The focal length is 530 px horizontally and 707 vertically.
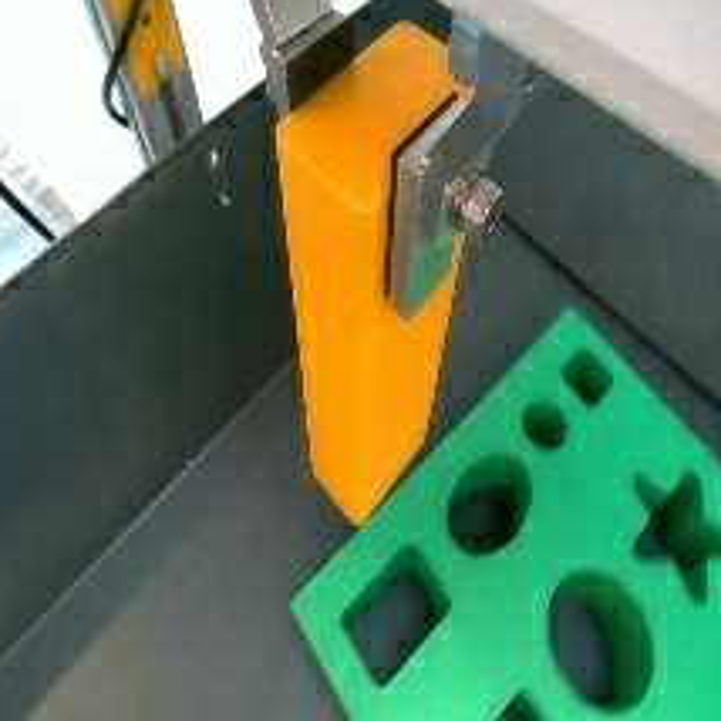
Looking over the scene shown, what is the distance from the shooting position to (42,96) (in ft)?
1.029

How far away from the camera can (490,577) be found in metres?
0.288

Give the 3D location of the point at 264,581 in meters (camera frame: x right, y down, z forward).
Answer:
(-0.061, 0.106, 0.335)

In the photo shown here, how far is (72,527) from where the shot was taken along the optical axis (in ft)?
1.039

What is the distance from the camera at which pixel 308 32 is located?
119 millimetres

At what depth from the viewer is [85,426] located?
0.298 m

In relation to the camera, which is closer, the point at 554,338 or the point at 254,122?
the point at 254,122

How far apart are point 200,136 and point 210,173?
1.7 centimetres

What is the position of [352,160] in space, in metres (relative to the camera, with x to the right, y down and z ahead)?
(-0.002, -0.033, 0.114)

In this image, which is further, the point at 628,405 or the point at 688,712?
the point at 628,405

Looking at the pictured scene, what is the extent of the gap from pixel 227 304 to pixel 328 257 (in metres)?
0.220

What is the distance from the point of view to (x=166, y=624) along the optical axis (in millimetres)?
324

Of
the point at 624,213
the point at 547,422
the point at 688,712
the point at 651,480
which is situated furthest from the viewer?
the point at 624,213

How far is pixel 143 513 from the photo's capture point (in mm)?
350

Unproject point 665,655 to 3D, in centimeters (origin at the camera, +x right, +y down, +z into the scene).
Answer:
(15.4, 11.2, 27.4)

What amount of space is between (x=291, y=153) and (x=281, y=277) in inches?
9.65

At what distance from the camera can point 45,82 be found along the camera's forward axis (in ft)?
1.022

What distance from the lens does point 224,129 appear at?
288mm

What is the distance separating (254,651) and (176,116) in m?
0.254

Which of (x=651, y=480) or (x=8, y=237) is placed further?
(x=8, y=237)

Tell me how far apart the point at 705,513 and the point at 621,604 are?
0.061 m

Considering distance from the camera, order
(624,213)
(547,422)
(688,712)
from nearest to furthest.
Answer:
(688,712)
(547,422)
(624,213)

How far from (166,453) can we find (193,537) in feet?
0.150
